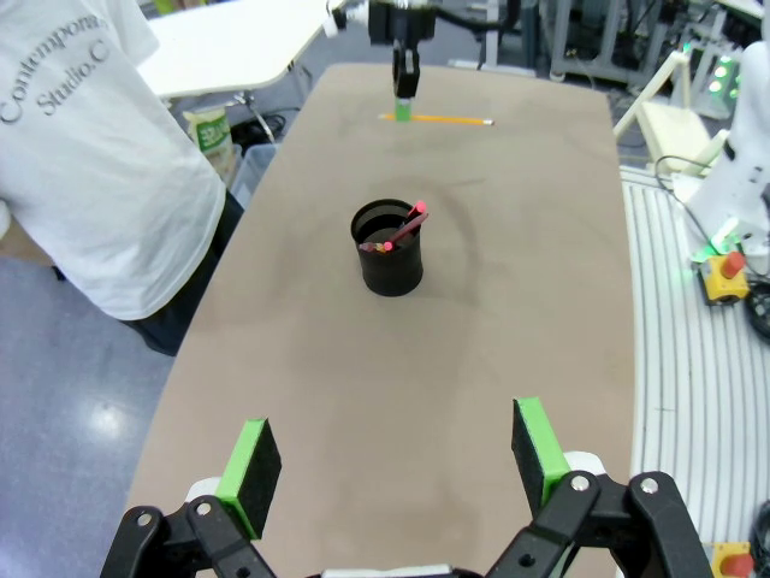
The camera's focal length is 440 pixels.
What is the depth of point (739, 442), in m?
0.532
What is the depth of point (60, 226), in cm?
51.6
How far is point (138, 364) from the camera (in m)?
1.618
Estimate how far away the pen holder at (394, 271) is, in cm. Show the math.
Real span ~ 12.4 cm
Opposite edges: (378, 201), (403, 294)
Span in the image = sqrt((403 - 378)**2 + (294 - 201)**2) = 96 px
Distance from the camera = focal length * real span / span in the image = 440 * 12.4 / 96 = 56.8 cm
